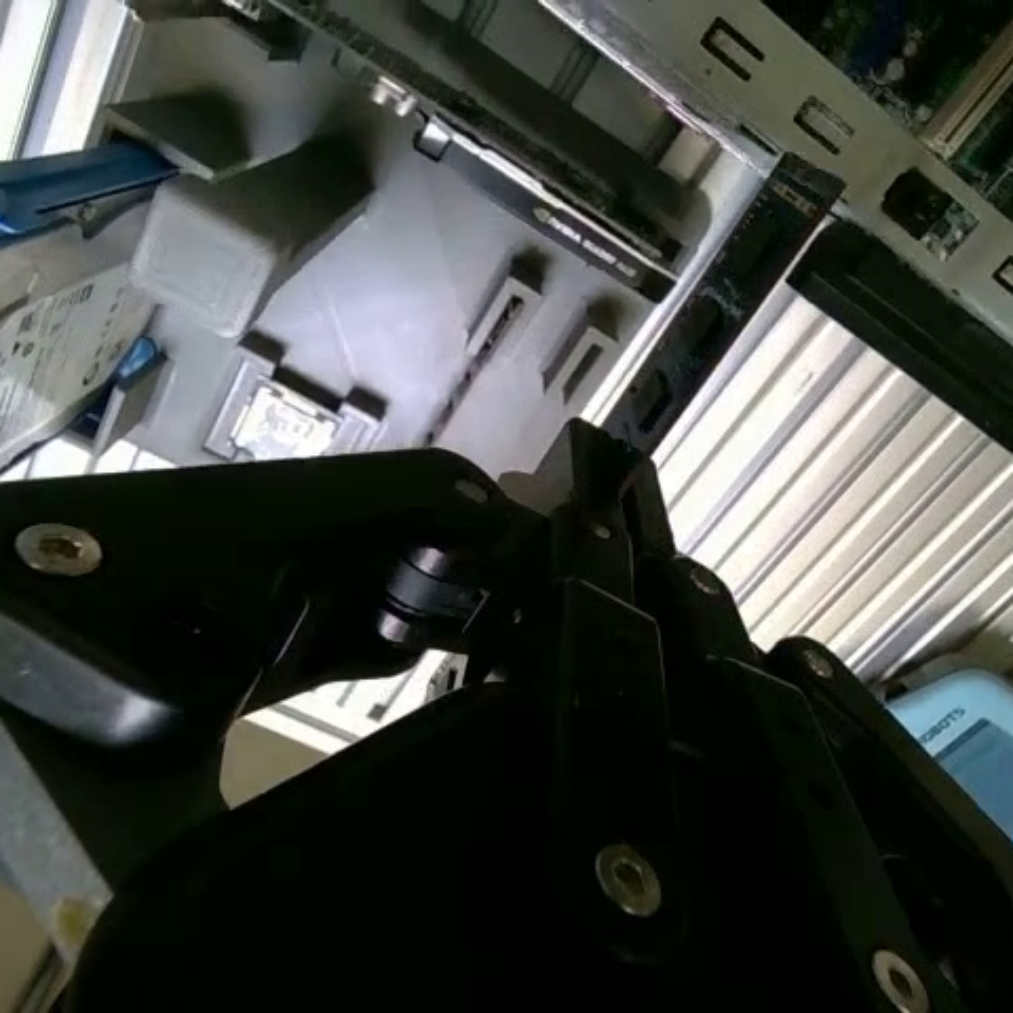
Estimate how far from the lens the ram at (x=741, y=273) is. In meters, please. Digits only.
0.13

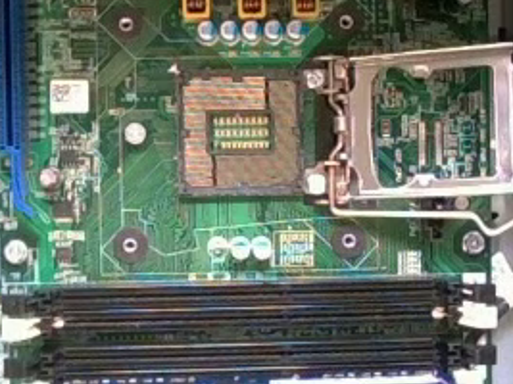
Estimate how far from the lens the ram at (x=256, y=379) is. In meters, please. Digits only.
0.25

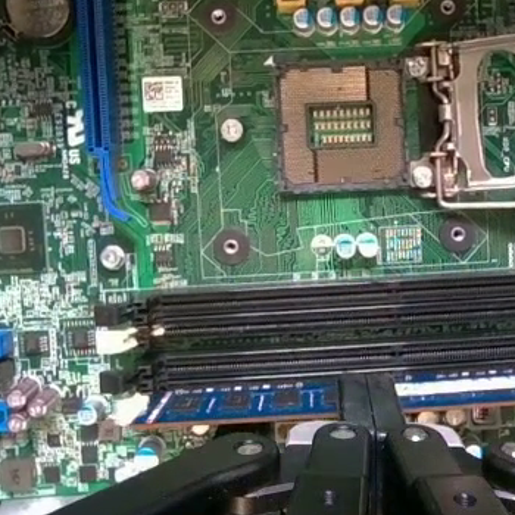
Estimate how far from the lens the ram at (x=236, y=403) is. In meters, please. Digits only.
0.17

